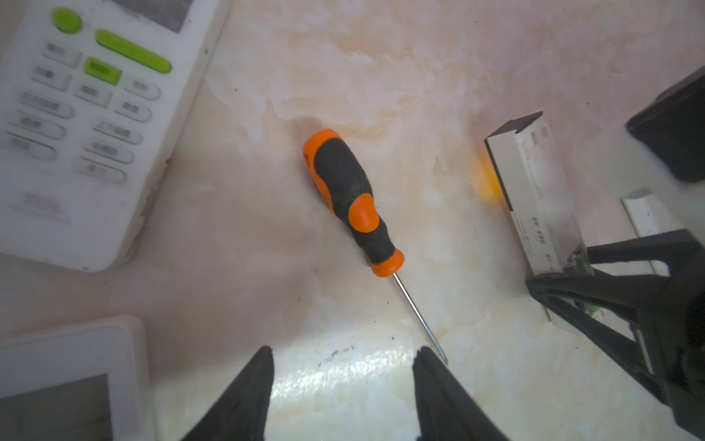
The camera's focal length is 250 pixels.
Measured sideways from the fingers, the position of the screwdriver at 347,195 is 0.4 centimeters right.
The distance separating the big remote at 83,126 from the fingertips is 13.1 centimeters.
The screwdriver at 347,195 lies ahead of the gripper tips, along the gripper axis, by 5.2 centimeters.
In my own camera frame, to point at the screwdriver at 347,195 I have to go up.
